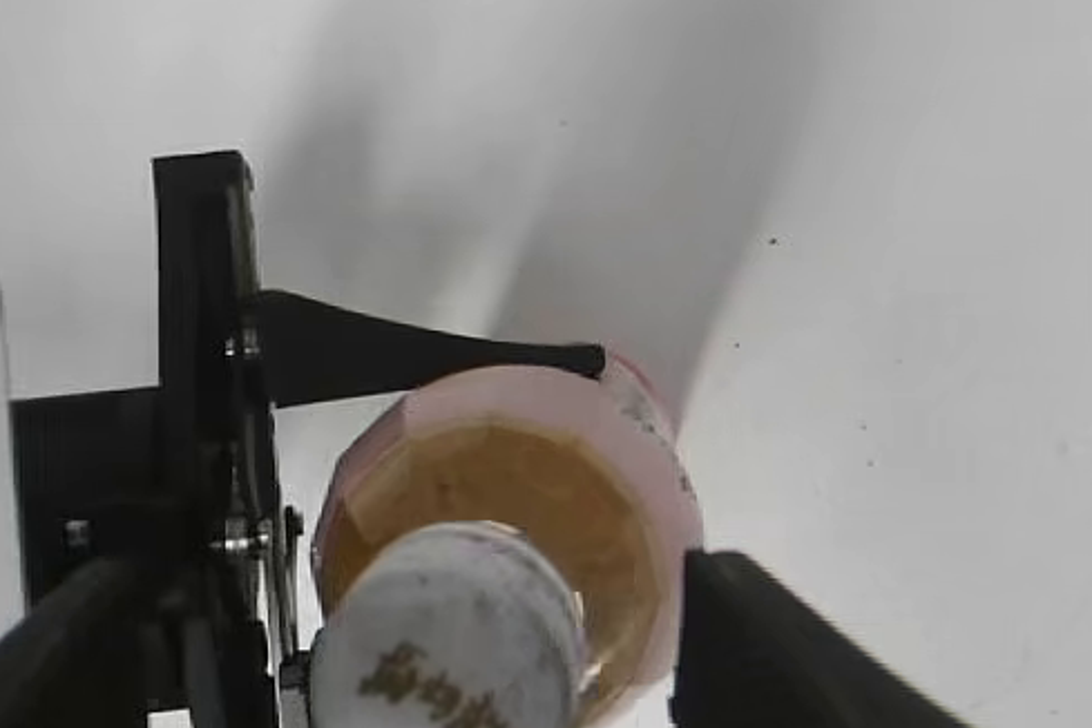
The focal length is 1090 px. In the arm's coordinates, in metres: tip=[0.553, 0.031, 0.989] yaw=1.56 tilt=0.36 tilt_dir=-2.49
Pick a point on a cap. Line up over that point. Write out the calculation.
Cap: pixel (452, 675)
Going straight down, the gripper lands at: (414, 637)
Gap right in the image ≈ 0.005 m
Gap up in the image ≈ -0.002 m
Image right, in the arm's axes = (cos(yaw), sin(yaw)) = (cos(1.56), sin(1.56)) = (0.011, 1.000)
Image up, in the arm's axes = (-sin(yaw), cos(yaw)) = (-1.000, 0.011)
Move = gap right × image right + gap up × image up = 0.005 × (0.011, 1.000) + (-0.002) × (-1.000, 0.011) = (0.002, 0.005) m
New position = tip + move = (0.553, 0.031) + (0.002, 0.005) = (0.555, 0.036) m
Length of the move = √(0.002² + 0.005²) = 0.005 m
Lined up to begin with (within 0.02 m)? 0.005 < 0.02, so yes
